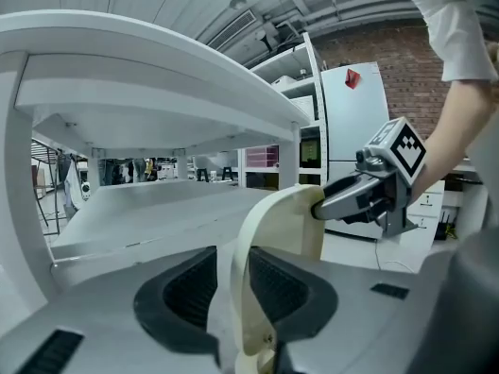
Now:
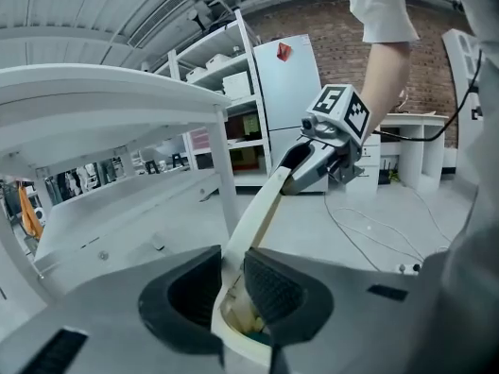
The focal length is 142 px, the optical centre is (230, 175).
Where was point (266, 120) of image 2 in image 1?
[327, 148]
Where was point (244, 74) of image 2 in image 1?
[309, 98]
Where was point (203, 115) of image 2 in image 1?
[279, 130]
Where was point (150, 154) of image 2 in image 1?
[203, 162]
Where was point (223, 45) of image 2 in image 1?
[290, 67]
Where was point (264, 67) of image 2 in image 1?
[330, 93]
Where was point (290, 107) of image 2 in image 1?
[353, 138]
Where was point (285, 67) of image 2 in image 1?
[353, 95]
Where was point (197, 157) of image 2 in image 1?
[247, 174]
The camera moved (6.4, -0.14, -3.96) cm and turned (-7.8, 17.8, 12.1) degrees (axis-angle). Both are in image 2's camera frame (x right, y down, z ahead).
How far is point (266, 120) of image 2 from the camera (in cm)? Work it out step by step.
Match in image 1: (327, 148)
Lens distortion: too large to triangulate
Depth by eye ≈ 132.0 cm
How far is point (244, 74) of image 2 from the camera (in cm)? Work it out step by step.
Match in image 1: (309, 98)
Lens distortion: too large to triangulate
Depth by eye ≈ 123.7 cm
